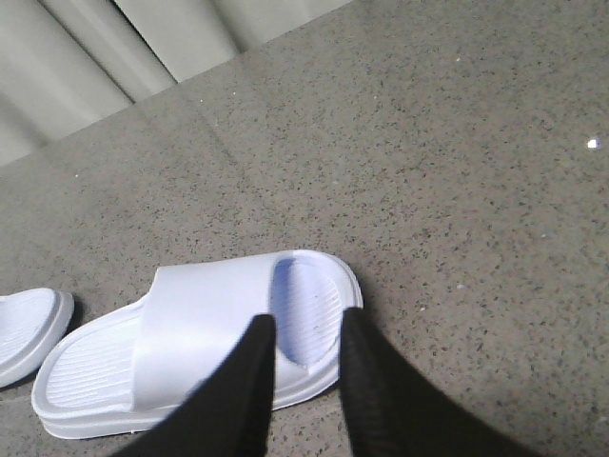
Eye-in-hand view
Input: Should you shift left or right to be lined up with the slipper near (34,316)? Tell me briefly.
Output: In this image, the slipper near (34,316) sits on the gripper's left.
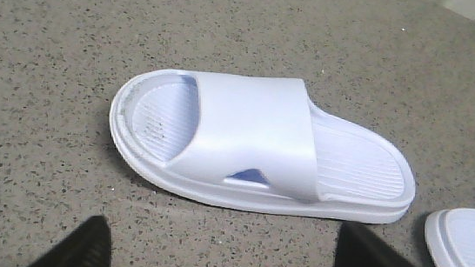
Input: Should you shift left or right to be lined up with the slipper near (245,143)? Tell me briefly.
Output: In this image, the slipper near (245,143) sits on the gripper's right.
